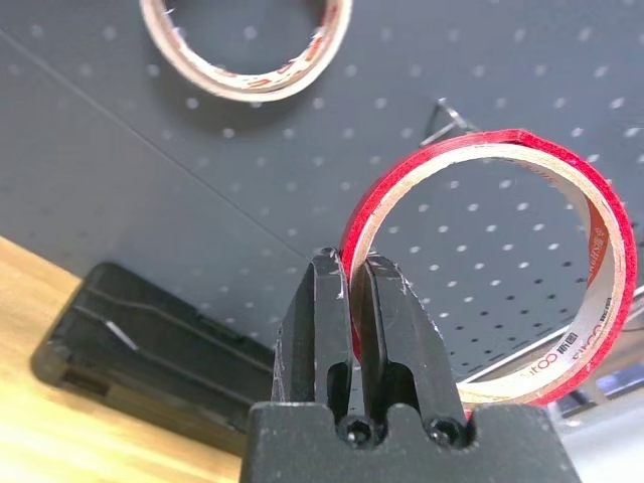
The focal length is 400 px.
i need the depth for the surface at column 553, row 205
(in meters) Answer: 0.273 meters
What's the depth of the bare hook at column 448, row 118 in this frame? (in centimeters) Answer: 23.6 centimeters
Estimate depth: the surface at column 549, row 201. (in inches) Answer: 10.7 inches
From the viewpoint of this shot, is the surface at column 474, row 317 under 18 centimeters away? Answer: no
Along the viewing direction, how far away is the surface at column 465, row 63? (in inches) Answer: 8.6 inches
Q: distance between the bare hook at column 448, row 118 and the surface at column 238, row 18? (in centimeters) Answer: 12.8 centimeters
